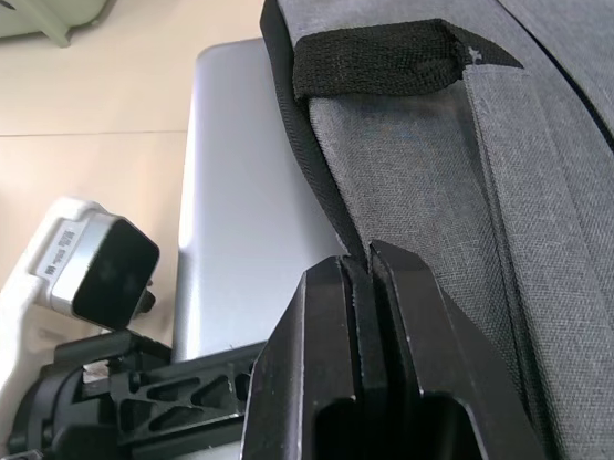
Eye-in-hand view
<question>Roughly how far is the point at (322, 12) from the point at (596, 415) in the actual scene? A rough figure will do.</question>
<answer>About 6 inches.</answer>
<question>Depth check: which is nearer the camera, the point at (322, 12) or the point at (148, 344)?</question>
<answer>The point at (148, 344).</answer>
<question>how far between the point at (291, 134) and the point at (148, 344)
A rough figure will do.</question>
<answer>About 3 inches.</answer>
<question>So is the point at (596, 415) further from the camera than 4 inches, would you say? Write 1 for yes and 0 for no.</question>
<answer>0</answer>
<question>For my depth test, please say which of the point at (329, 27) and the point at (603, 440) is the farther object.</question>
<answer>The point at (329, 27).</answer>
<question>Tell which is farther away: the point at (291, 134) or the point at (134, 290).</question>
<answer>The point at (134, 290).</answer>
